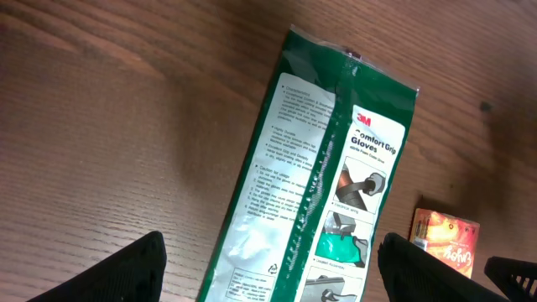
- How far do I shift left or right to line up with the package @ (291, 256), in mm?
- 17 millimeters to the right
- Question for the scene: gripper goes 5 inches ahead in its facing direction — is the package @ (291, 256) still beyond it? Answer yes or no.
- no
